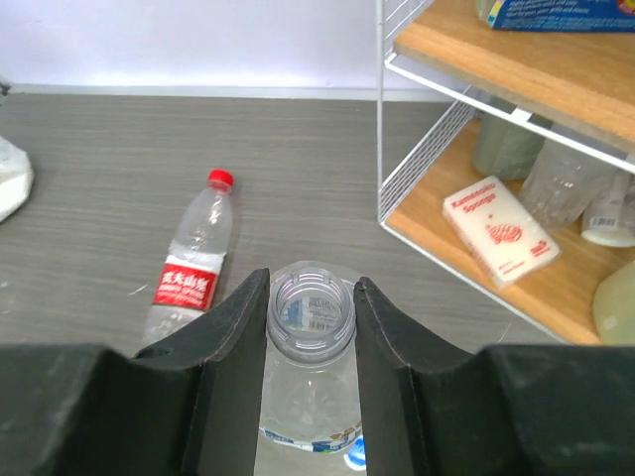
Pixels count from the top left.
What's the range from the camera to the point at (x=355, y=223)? 48.4 centimetres
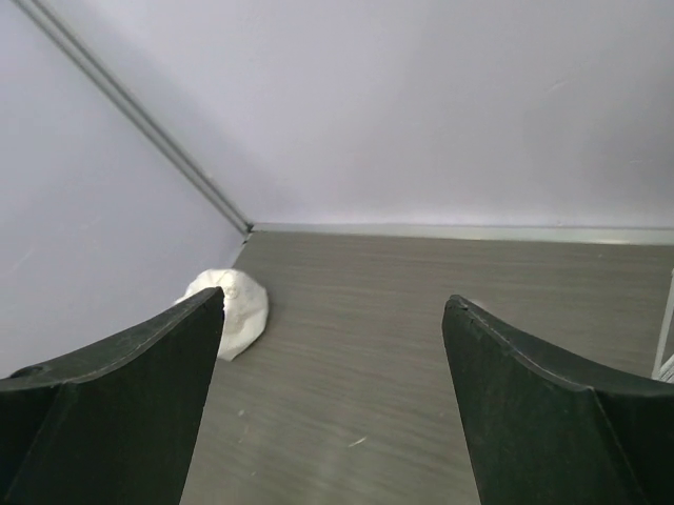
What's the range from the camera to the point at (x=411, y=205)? 68.2 centimetres
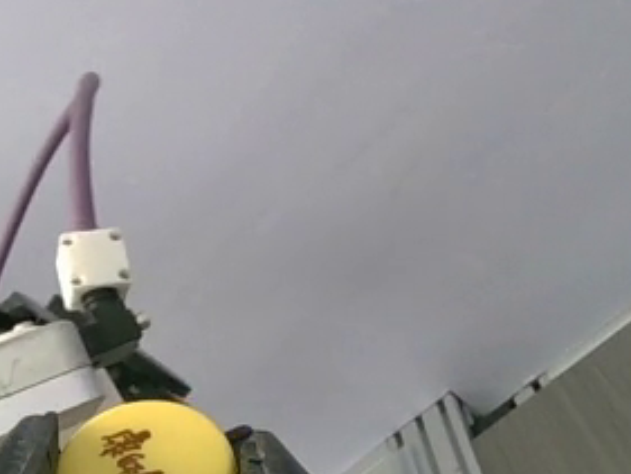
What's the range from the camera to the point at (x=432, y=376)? 94.0 centimetres
